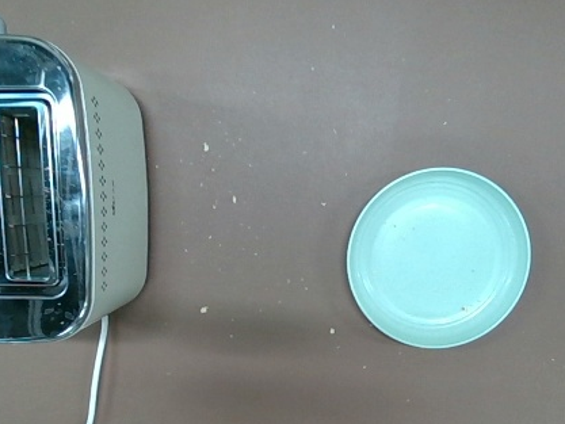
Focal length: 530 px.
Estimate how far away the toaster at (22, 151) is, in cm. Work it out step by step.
Physical size ≈ 24.2 cm
Edges: (14, 34), (35, 340)
Apparent size = √((35 - 14)² + (340 - 34)²) = 307 px
Depth = focal length × physical size / apparent size = 530 × 24.2 / 307 = 41.8 cm
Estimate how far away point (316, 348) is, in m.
0.61
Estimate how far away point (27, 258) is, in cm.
44.0
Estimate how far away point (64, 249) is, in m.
0.42
